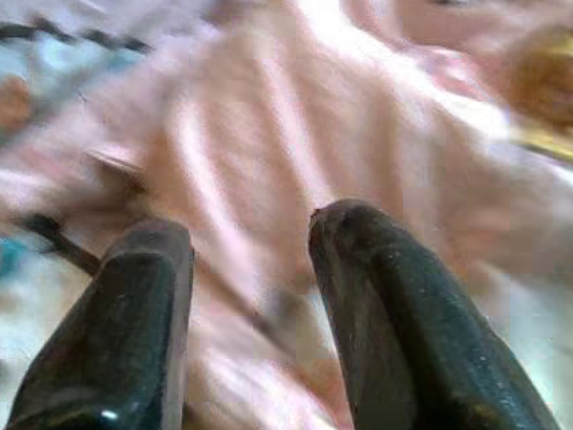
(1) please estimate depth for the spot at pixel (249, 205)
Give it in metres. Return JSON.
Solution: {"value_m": 0.197}
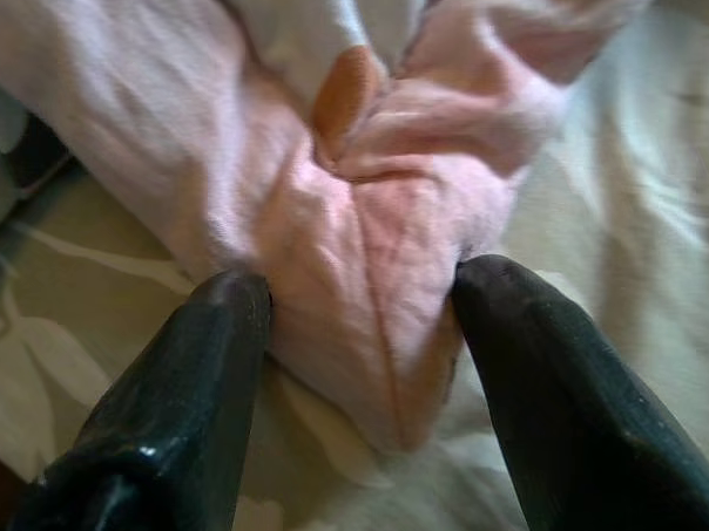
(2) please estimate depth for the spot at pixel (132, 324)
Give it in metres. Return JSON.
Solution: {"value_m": 0.116}
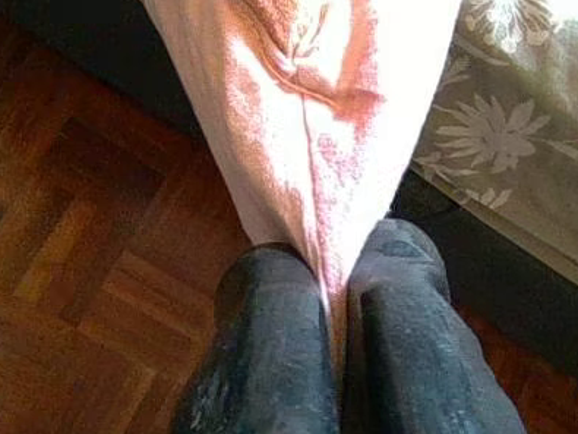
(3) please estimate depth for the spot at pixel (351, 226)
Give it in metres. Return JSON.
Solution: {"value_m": 0.082}
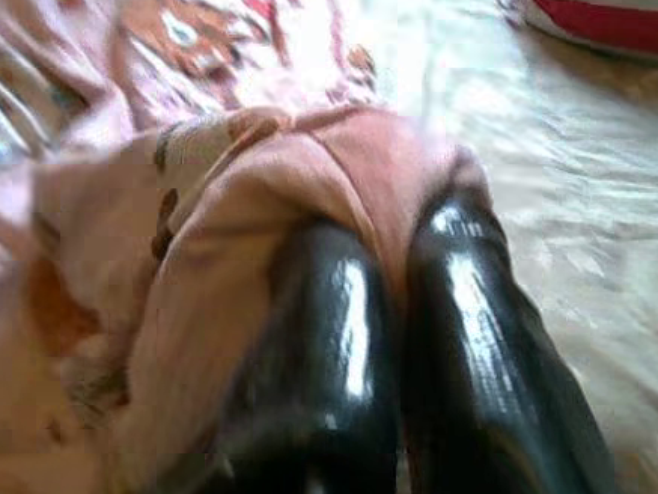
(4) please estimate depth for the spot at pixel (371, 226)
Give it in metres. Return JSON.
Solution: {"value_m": 0.080}
